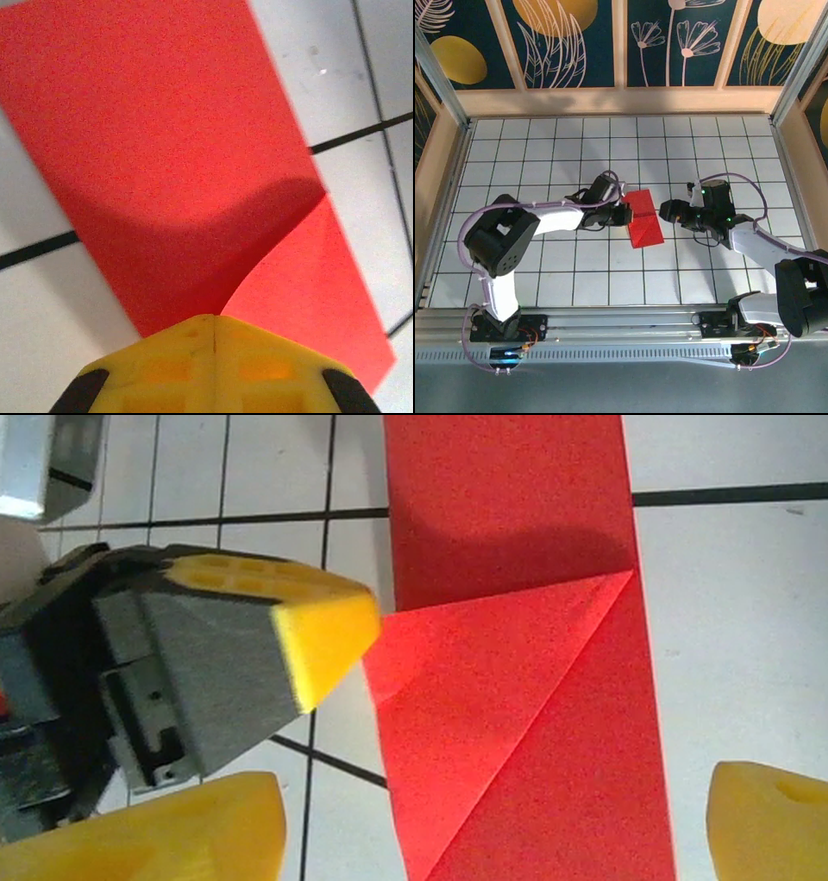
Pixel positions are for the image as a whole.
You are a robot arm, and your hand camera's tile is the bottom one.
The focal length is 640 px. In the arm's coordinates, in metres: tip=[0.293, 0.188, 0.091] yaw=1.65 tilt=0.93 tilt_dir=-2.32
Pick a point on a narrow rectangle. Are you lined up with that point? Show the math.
Narrow rectangle: pixel (518, 464)
Going straight down, the gripper lands at: (717, 748)
Error right in the image ≈ -0.055 m
Error up in the image ≈ 0.084 m
Image right, in the arm's axes = (cos(yaw), sin(yaw)) = (cos(1.65), sin(1.65)) = (-0.079, 0.997)
Image up, in the arm's axes = (-sin(yaw), cos(yaw)) = (-0.997, -0.079)
Move = error right × image right + error up × image up = -0.055 × (-0.079, 0.997) + 0.084 × (-0.997, -0.079) = (-0.079, -0.061) m
Target = tip + move = (0.293, 0.188) + (-0.079, -0.061) = (0.214, 0.127) m
Length of the move = √((-0.079)² + (-0.061)²) = 0.100 m
Lined up (within 0.02 m)? 0.100 ≥ 0.02, so no
